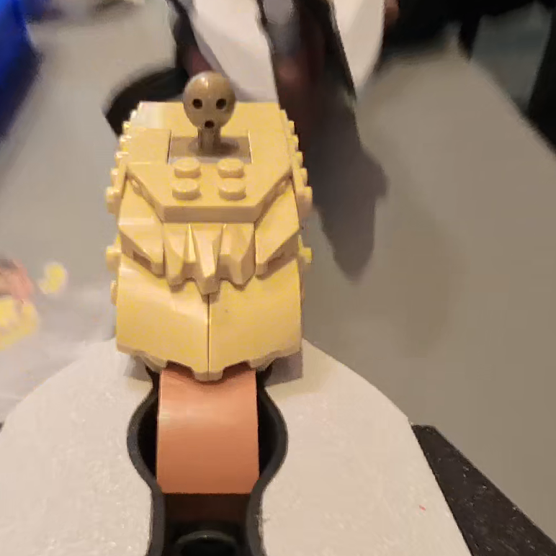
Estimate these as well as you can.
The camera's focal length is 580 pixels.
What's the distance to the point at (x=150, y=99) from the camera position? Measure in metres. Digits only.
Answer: 0.296
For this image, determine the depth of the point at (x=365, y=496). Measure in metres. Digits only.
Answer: 0.078
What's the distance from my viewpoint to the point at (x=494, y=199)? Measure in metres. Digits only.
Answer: 0.320
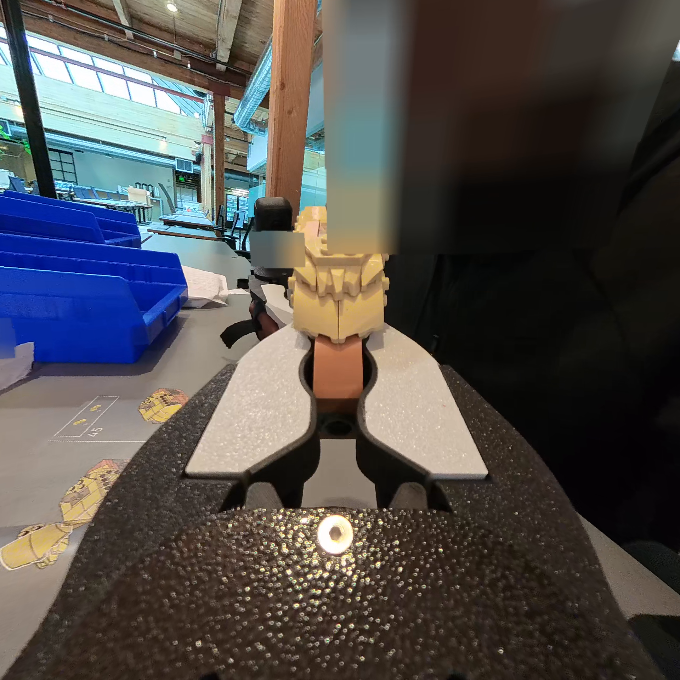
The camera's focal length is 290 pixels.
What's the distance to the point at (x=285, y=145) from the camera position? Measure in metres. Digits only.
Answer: 1.571
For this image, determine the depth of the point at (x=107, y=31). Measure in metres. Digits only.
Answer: 3.866
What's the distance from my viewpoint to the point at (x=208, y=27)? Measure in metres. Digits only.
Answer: 3.864
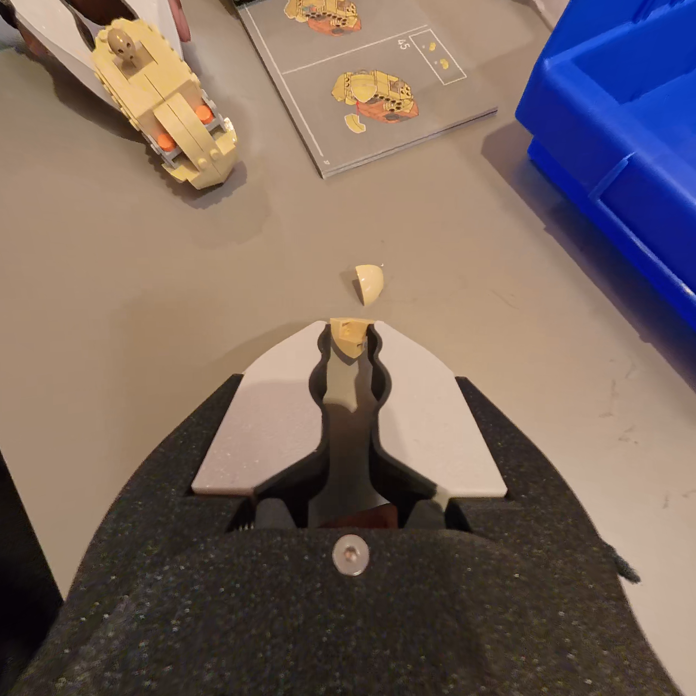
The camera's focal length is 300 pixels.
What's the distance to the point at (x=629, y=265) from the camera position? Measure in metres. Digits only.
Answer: 0.166
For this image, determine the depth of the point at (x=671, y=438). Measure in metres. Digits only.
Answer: 0.141
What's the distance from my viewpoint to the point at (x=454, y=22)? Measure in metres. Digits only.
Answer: 0.224
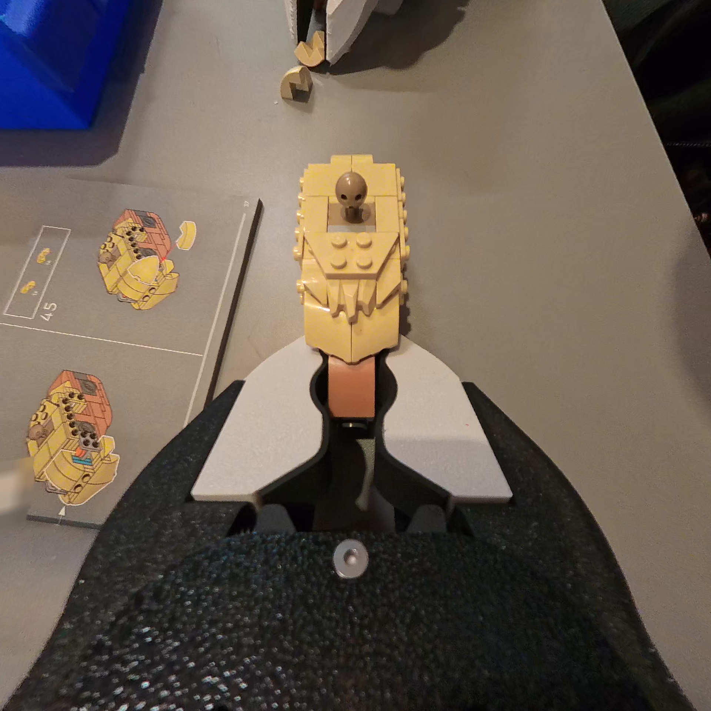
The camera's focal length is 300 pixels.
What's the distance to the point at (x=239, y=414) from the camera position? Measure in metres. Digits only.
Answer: 0.081
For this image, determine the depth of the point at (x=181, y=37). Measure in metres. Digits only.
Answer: 0.205
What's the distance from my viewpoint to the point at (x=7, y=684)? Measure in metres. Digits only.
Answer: 0.104
